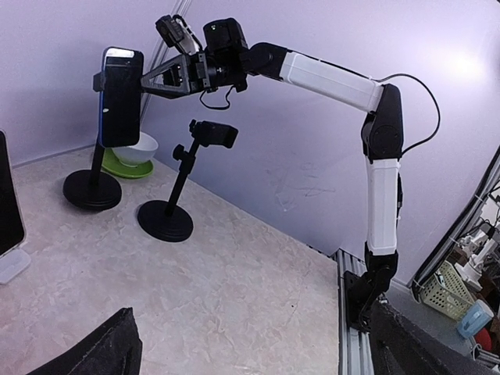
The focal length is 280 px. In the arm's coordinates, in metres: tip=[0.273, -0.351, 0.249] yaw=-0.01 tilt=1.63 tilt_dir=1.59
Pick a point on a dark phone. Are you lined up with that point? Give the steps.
Dark phone: at (11, 223)
Spot straight below the gripper: below the image
Gap right in the image ≈ -0.252 m
Gap up in the image ≈ 0.148 m
Image right, in the arm's axes = (cos(yaw), sin(yaw)) = (cos(-0.01), sin(-0.01)) = (1.000, -0.010)
Image up, in the arm's axes = (-sin(yaw), cos(yaw)) = (0.010, 1.000)
Move = gap right × image right + gap up × image up = -0.252 × (1.000, -0.010) + 0.148 × (0.010, 1.000) = (-0.251, 0.151) m
Target = tip + move = (0.273, -0.351) + (-0.251, 0.151) = (0.022, -0.200) m
Length of the move = √((-0.251)² + 0.151²) = 0.293 m
Lined up (within 0.02 m)? 0.293 ≥ 0.02, so no
